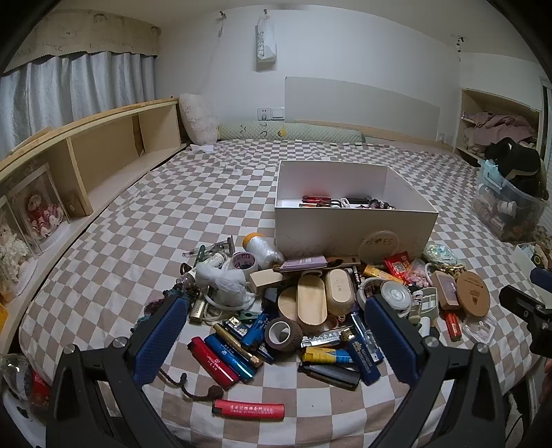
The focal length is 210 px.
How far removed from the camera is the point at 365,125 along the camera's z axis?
1188mm

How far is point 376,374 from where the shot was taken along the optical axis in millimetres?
195

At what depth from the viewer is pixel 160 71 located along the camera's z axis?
96.5 centimetres

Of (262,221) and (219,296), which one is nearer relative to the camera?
(219,296)

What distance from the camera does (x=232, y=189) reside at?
65.0 cm

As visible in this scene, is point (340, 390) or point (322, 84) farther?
point (322, 84)

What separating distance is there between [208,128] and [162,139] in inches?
10.70

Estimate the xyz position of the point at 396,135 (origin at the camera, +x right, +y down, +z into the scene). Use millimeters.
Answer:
(865, -714, 1192)

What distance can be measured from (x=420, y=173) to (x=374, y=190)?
48.4 cm

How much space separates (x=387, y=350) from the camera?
7.8cm

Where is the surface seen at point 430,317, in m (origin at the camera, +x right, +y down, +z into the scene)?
(0.225, 0.118, 0.227)

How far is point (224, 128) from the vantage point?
1.15 m

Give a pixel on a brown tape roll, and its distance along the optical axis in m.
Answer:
(283,333), 0.244 m

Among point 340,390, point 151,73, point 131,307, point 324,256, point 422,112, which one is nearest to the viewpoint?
point 340,390

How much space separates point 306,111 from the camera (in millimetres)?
1172

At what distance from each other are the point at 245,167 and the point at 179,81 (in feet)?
3.19

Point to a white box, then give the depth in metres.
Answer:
[348, 227], 0.333 metres

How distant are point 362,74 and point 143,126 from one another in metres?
1.37

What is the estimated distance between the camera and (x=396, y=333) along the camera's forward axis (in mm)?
73

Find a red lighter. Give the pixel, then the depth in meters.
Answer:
[248,409], 0.169 meters
